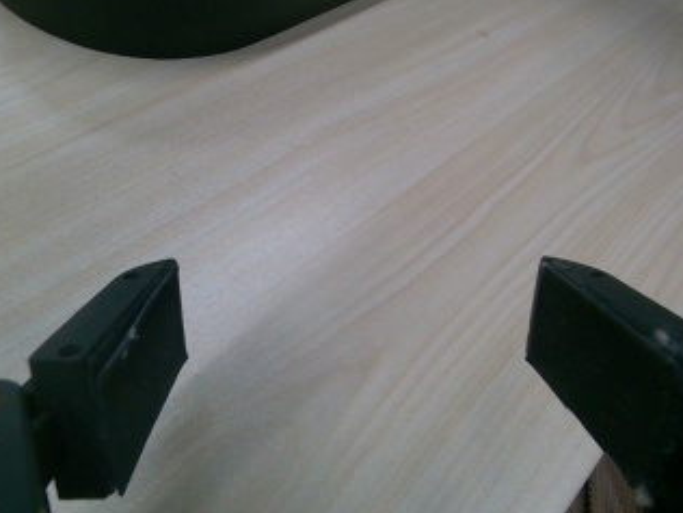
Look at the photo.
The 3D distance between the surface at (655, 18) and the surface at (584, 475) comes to 272mm.
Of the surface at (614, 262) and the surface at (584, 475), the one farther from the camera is the surface at (614, 262).
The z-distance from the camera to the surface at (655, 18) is 286mm.
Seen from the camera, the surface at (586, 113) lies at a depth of 230mm.
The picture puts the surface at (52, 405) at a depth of 62mm.
